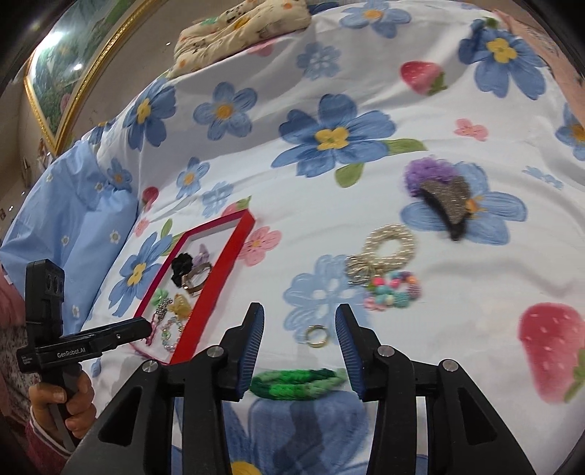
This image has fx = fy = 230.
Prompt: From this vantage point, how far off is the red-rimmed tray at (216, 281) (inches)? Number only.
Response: 11.9

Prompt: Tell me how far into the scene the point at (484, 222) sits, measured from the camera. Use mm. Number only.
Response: 193

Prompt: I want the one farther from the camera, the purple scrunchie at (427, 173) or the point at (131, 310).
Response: point at (131, 310)

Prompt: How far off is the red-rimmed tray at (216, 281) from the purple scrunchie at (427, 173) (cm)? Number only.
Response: 32.9

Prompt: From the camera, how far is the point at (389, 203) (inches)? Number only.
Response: 11.2

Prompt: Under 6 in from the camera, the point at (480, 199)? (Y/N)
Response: N

